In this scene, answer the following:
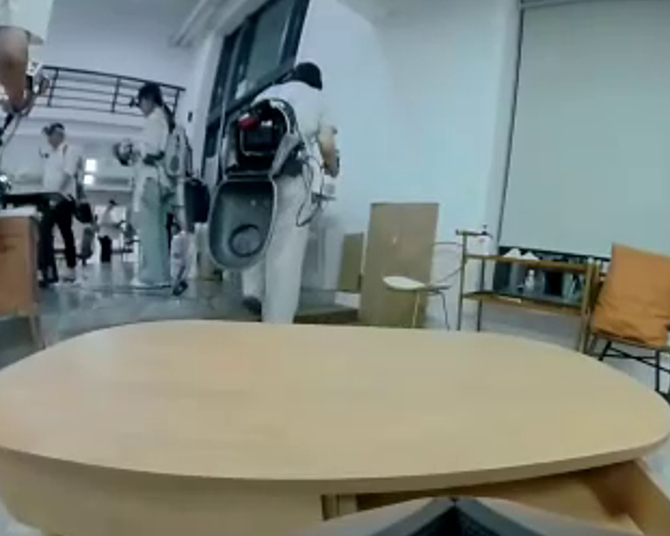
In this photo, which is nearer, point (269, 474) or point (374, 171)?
point (269, 474)

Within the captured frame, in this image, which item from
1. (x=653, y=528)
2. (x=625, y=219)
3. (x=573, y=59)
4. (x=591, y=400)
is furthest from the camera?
(x=573, y=59)

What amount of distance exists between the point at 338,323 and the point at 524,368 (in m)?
1.998

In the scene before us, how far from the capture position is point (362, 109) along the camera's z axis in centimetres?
278.9

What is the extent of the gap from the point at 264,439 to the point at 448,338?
0.472 m

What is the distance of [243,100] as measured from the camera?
17.125 feet

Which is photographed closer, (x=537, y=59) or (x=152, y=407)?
(x=152, y=407)

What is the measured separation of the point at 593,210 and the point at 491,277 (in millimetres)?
784

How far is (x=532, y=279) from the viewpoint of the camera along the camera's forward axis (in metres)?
1.868

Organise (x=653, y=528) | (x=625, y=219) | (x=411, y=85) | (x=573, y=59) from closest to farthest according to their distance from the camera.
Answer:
(x=653, y=528) < (x=625, y=219) < (x=573, y=59) < (x=411, y=85)

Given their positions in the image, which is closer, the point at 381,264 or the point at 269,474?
the point at 269,474

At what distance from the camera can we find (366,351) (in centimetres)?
54.1

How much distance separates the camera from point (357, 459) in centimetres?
23.5

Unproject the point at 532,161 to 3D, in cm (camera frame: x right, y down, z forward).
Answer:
(120.7, -75.5, 185.6)

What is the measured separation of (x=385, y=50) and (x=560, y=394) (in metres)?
3.044

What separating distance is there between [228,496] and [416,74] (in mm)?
2782

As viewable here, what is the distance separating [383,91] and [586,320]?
7.645 feet

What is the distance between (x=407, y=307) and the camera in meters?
2.244

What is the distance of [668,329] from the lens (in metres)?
0.965

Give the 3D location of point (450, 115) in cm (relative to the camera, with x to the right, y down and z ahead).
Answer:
(72.0, -107.5, 212.4)

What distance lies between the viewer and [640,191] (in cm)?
132.3

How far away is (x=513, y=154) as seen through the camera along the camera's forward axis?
1.961 metres

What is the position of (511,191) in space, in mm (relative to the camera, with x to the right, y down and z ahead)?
(1113, -556, 1962)
